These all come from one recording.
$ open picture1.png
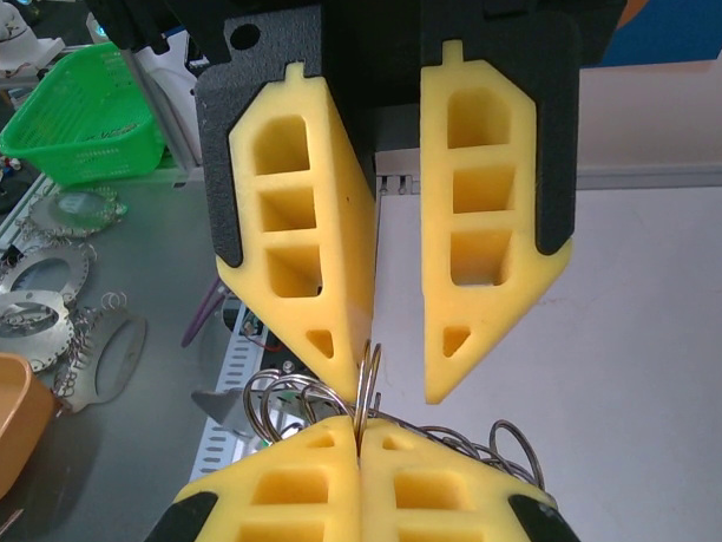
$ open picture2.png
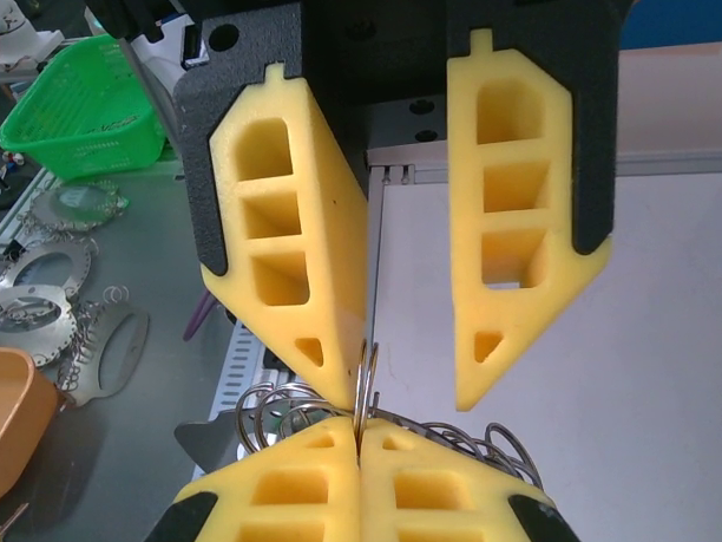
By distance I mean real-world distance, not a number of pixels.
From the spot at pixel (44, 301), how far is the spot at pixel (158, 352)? Estimated: 20 centimeters.
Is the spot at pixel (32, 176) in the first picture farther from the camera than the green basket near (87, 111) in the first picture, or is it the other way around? The spot at pixel (32, 176) in the first picture is further.
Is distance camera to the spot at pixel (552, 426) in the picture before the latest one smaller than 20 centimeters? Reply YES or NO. NO
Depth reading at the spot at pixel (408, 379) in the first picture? Approximately 51 centimeters.
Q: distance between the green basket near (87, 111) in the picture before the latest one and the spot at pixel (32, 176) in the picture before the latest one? Roughly 172 centimeters in a straight line.
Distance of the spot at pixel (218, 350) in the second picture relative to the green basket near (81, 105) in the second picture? Close to 69 centimeters.
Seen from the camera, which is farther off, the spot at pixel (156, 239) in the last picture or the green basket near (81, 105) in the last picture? The green basket near (81, 105) in the last picture, by depth.
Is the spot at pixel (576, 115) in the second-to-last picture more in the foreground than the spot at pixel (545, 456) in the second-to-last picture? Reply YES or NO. YES
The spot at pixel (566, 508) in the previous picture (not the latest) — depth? 41 centimeters from the camera.
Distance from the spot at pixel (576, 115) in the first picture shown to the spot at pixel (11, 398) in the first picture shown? Roughly 67 centimeters.
